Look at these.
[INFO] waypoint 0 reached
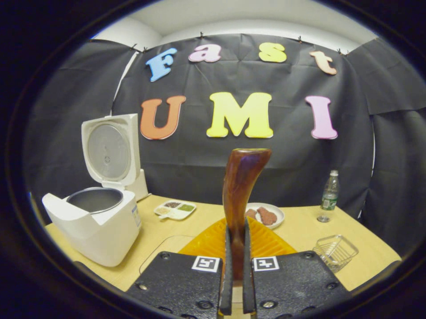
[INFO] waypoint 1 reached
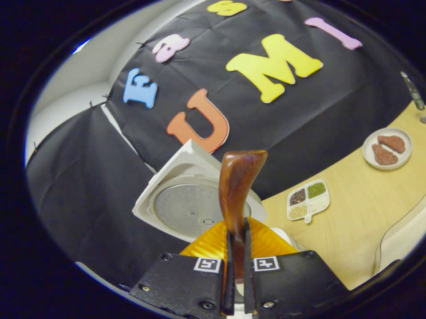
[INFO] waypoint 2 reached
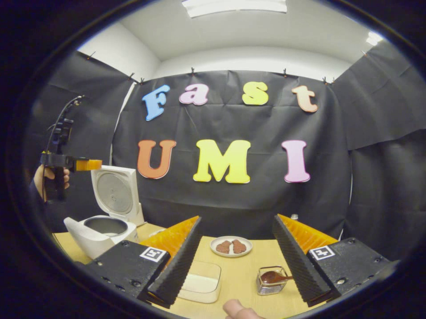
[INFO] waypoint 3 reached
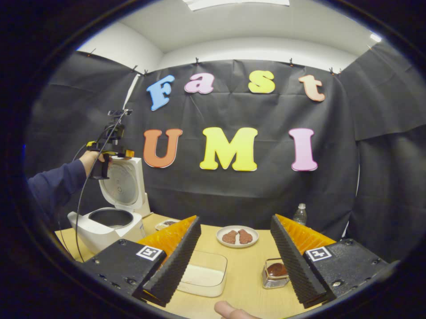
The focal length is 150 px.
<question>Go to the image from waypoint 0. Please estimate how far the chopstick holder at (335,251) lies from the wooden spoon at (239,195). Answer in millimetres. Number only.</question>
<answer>399</answer>
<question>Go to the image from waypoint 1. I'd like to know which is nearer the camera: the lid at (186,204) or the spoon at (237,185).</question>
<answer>spoon</answer>
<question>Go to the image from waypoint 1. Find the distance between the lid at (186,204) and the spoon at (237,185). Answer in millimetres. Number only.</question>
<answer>137</answer>
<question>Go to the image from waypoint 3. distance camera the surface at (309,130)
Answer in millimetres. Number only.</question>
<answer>739</answer>
